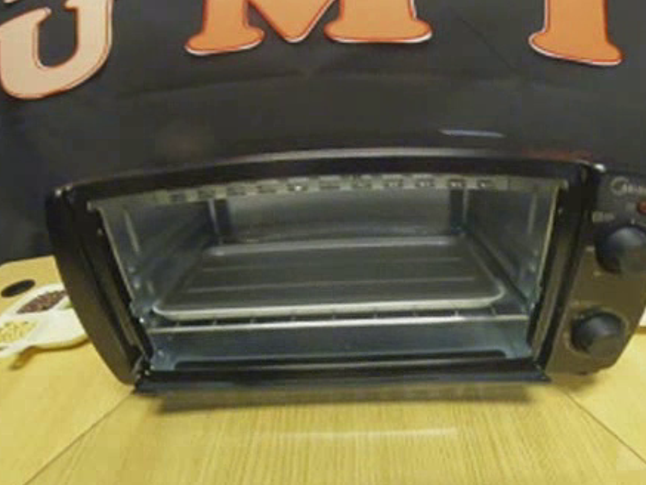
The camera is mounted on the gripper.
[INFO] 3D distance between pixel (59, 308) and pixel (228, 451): 38.7 centimeters
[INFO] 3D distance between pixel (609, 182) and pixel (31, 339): 54.5 centimeters
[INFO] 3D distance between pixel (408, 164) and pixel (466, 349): 15.1 centimeters
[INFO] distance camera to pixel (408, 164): 24.9 centimeters
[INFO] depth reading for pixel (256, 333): 33.1 centimeters
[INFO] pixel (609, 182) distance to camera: 22.6 centimeters
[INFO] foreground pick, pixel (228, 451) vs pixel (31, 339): pixel (228, 451)
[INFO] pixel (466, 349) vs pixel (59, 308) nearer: pixel (466, 349)
